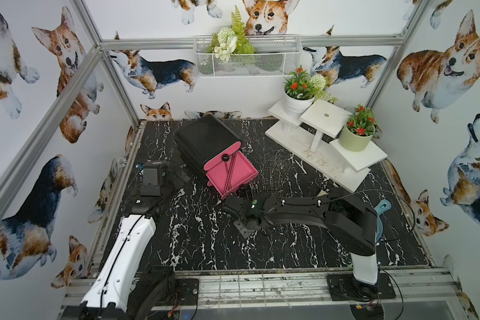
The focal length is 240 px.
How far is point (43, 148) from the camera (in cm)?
63.2
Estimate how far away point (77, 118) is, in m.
0.814
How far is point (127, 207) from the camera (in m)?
0.548
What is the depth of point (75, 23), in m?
0.829
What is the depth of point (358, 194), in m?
0.967
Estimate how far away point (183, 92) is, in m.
1.144
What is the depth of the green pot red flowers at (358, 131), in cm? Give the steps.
Edge pixels: (346, 121), (370, 141)
Actual size ≈ 10.8 cm
Size in pixels = √((370 − 346)² + (141 − 121)²) = 31 px
Depth = focal length × actual size ÷ size in pixels = 240 × 10.8 ÷ 31 = 83.6 cm
